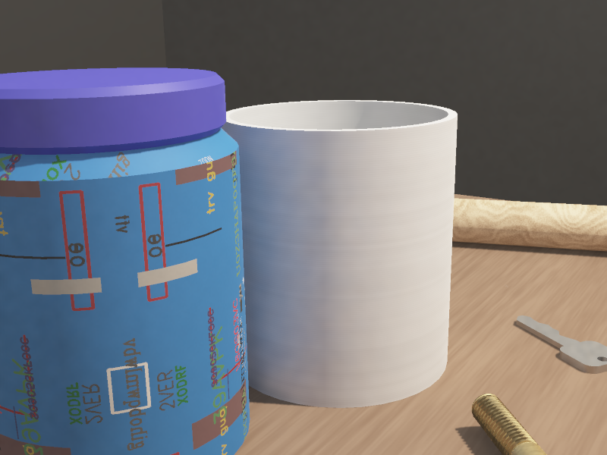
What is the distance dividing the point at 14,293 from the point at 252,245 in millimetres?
88

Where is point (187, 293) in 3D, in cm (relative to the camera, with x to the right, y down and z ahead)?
(-2.9, 1.7, 18.6)

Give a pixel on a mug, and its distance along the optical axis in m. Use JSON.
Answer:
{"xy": [346, 247], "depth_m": 0.233}

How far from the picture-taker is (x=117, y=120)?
0.554 ft

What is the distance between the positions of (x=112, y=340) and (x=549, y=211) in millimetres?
288

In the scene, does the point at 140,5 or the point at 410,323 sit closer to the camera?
the point at 410,323

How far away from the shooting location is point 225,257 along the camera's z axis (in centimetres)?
19.7

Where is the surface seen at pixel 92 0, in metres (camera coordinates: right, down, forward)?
(-0.172, -0.185, 0.599)

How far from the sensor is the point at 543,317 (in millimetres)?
320

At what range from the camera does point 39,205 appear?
16.8 cm

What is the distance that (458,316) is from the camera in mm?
322

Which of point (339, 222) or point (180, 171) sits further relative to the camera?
point (339, 222)

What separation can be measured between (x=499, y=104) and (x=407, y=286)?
2.708 meters

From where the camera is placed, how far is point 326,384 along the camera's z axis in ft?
0.810

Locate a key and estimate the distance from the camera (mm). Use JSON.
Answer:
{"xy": [570, 348], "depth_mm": 283}

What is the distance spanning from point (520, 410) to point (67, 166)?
0.544 ft

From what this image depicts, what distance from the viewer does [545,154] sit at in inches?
110.44

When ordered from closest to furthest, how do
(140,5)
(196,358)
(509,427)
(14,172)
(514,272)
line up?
(14,172)
(196,358)
(509,427)
(514,272)
(140,5)

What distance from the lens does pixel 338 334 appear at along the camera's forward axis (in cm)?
24.1
